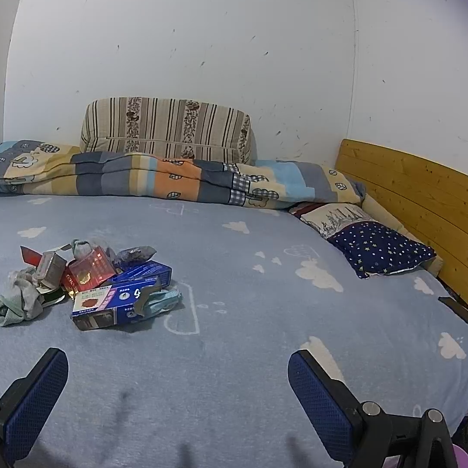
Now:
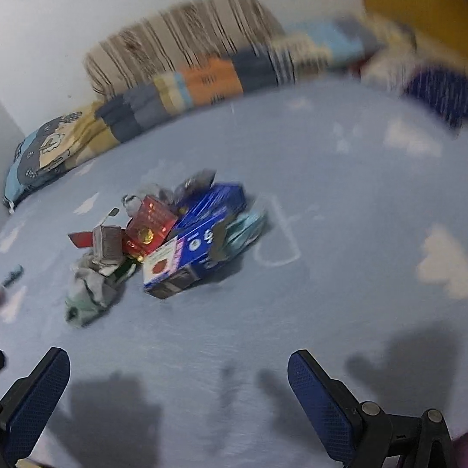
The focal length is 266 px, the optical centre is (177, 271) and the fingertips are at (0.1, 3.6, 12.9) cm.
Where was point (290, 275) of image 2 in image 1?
[188, 343]
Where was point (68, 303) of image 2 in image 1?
[1, 301]
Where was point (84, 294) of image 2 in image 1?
[18, 300]
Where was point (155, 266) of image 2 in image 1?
[85, 301]
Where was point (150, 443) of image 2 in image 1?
[46, 440]
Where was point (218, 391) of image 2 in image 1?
[114, 408]
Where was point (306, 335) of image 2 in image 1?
[191, 384]
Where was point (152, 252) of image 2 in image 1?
[86, 290]
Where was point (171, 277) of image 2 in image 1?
[98, 313]
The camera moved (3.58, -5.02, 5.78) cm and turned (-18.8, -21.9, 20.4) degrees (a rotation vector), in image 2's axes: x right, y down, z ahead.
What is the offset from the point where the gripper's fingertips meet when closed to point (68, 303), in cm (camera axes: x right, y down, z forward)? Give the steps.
In image 1: (1, 301)
Lens distortion: too large to triangulate
Estimated depth ≈ 32.5 cm
Right of the camera ≈ -14.3 cm
Down from the camera ≈ 4.2 cm
From the fingertips = (right, down, depth) - fingertips = (-14.3, 4.2, 32.5) - (0.1, 3.6, 12.9) = (-14.4, 0.6, 19.6) cm
Between the fingers? no
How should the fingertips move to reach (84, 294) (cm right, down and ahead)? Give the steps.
In image 1: (18, 300)
Lens distortion: too large to triangulate
Estimated depth ≈ 31.6 cm
Right of the camera ≈ -11.7 cm
Down from the camera ≈ 2.9 cm
From the fingertips = (right, down, depth) - fingertips = (-11.7, 2.9, 31.6) - (0.1, 3.6, 12.9) = (-11.8, -0.7, 18.7) cm
Between the fingers? no
